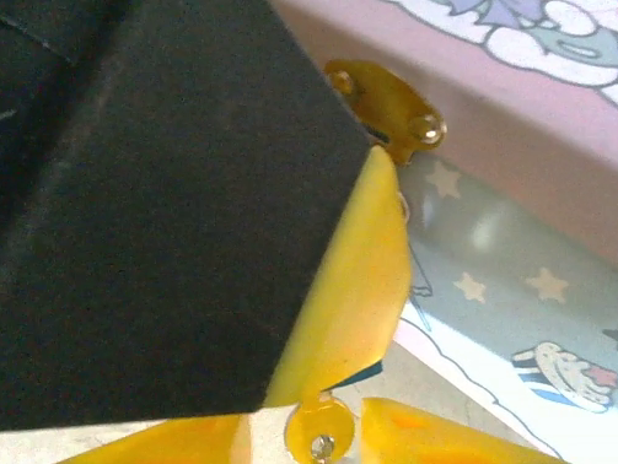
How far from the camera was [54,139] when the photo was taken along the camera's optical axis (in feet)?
0.148

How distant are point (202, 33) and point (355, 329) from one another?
4.3 centimetres

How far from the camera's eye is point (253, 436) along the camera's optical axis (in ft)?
0.542

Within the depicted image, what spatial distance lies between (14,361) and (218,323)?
0.064 ft

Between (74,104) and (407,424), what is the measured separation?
6.8cm

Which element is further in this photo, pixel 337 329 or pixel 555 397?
pixel 555 397

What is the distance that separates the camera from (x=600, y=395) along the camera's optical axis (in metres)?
0.090

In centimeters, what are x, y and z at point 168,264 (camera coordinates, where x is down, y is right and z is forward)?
(0.3, -1.4, 4.9)

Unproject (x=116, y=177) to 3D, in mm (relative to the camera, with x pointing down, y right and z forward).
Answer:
(-5, -19, 47)

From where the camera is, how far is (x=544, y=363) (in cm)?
9.4

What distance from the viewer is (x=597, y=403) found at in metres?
0.092

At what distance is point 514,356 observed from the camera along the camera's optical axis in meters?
0.097

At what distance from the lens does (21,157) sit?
46mm

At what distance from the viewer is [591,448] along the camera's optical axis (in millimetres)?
99

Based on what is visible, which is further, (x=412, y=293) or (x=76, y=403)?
(x=412, y=293)

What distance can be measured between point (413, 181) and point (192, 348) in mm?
55

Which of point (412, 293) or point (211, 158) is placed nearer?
point (211, 158)

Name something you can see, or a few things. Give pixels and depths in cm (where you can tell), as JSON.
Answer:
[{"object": "cartoon tin", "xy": [524, 181]}, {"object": "padlock", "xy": [360, 373]}, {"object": "gold key", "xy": [317, 438], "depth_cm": 8.9}]
